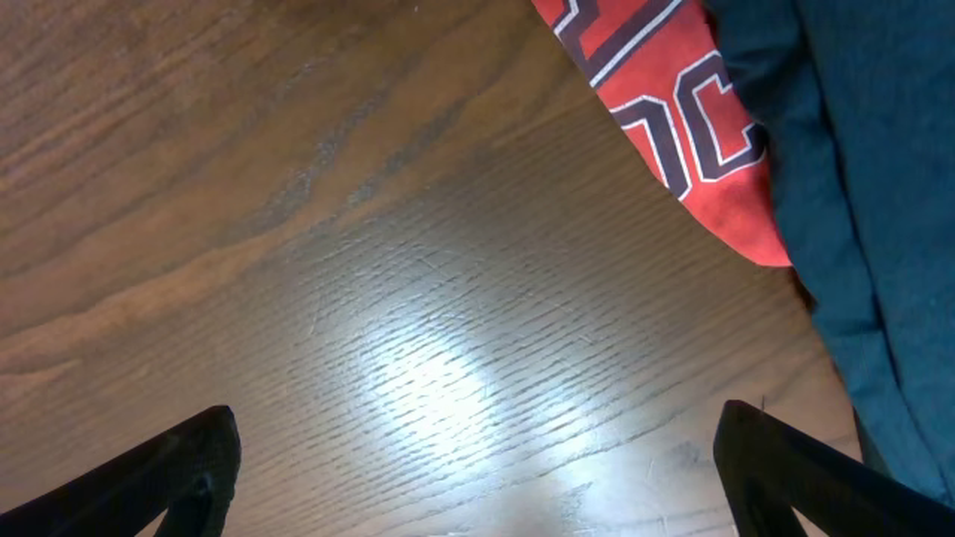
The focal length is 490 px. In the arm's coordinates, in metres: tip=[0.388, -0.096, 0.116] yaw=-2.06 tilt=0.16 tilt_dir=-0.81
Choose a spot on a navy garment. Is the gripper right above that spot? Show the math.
Navy garment: at (840, 66)
Going straight down, the gripper lands at: (460, 266)
Gap right in the picture ≈ 0.124 m
Gap up in the picture ≈ 0.081 m
Picture right, in the arm's axes = (cos(yaw), sin(yaw)) = (cos(-2.06), sin(-2.06)) = (-0.470, -0.883)
Picture up, in the arm's axes = (-sin(yaw), cos(yaw)) = (0.883, -0.470)
Move = gap right × picture right + gap up × picture up = 0.124 × (-0.470, -0.883) + 0.081 × (0.883, -0.470) = (0.013, -0.148) m
New position = tip + move = (0.388, -0.096) + (0.013, -0.148) = (0.401, -0.244) m
Length of the move = √(0.013² + (-0.148)²) = 0.149 m
Lined up (within 0.02 m)? 0.149 ≥ 0.02, so no
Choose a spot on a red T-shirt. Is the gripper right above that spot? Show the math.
Red T-shirt: at (637, 42)
Going straight down, the gripper lands at: (460, 266)
Gap right in the picture ≈ 0.066 m
Gap up in the picture ≈ 0.091 m
Picture right, in the arm's axes = (cos(yaw), sin(yaw)) = (cos(-2.06), sin(-2.06)) = (-0.470, -0.883)
Picture up, in the arm's axes = (-sin(yaw), cos(yaw)) = (0.883, -0.470)
Move = gap right × picture right + gap up × picture up = 0.066 × (-0.470, -0.883) + 0.091 × (0.883, -0.470) = (0.049, -0.101) m
New position = tip + move = (0.388, -0.096) + (0.049, -0.101) = (0.437, -0.197) m
Length of the move = √(0.049² + (-0.101)²) = 0.112 m
Lined up (within 0.02 m)? 0.112 ≥ 0.02, so no
